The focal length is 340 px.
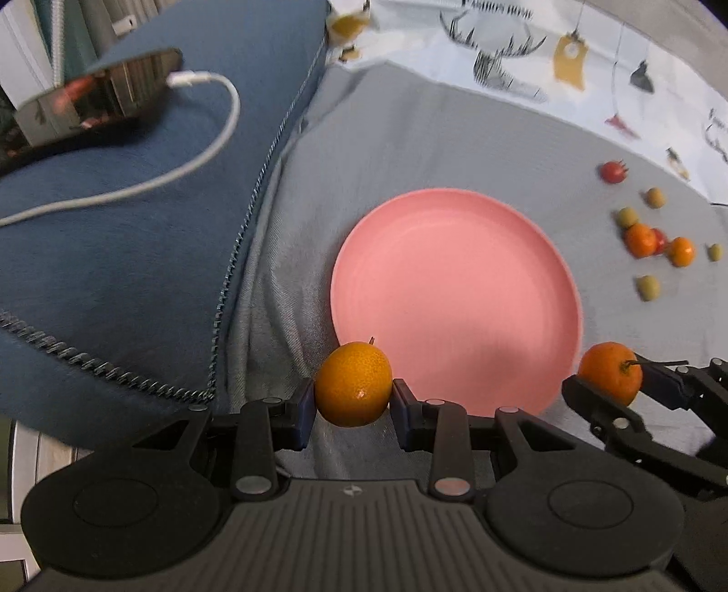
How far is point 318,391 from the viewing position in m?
0.14

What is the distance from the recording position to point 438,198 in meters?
0.27

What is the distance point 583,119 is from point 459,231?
35.5 centimetres

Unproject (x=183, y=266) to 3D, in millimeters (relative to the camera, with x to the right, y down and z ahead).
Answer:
(-93, -21, 166)

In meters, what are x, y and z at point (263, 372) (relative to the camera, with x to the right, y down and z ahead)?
(-0.062, 0.044, 0.216)

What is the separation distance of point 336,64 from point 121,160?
0.38m

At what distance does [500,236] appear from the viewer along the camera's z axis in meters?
0.27

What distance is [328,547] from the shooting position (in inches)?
1.75

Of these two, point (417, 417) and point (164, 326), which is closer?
point (417, 417)

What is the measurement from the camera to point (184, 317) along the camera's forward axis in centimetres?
16.9

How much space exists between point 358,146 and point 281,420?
0.930 feet

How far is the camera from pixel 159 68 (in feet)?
0.42

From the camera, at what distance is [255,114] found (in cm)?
22.6

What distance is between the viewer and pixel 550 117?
367 mm

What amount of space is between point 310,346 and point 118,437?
135mm

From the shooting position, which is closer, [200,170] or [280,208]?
[200,170]

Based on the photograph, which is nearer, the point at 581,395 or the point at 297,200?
the point at 581,395

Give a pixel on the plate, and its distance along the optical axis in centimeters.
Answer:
(455, 255), 26.5 centimeters
